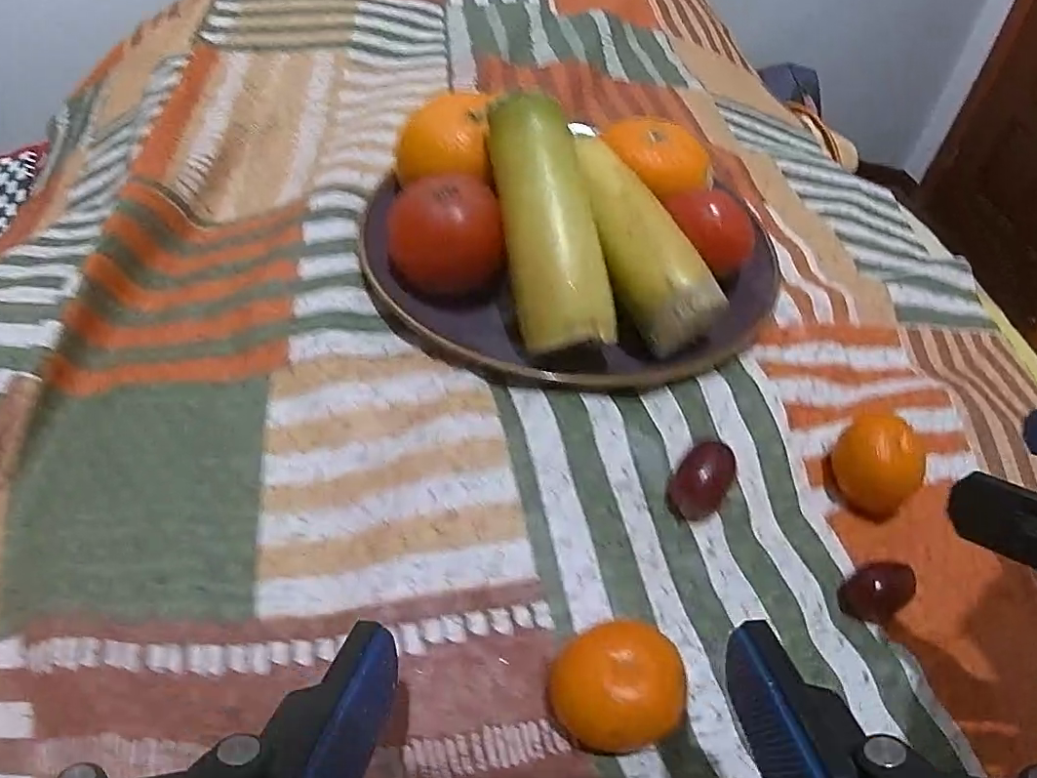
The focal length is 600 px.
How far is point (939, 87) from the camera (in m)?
1.47
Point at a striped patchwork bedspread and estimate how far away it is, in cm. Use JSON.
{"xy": [132, 461], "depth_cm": 17.0}
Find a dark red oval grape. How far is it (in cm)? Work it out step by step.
Location: (700, 483)
Edge pixels: (679, 515), (726, 444)
Apparent size = √((726 - 679)² + (515 - 444)²) = 85 px
Physical size ≈ 2.8 cm
Depth = focal length · physical size / apparent size = 600 · 2.8 / 85 = 19.8 cm
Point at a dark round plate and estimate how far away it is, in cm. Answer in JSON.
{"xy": [473, 333], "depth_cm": 21.4}
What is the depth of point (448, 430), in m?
0.20
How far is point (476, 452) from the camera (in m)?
0.19
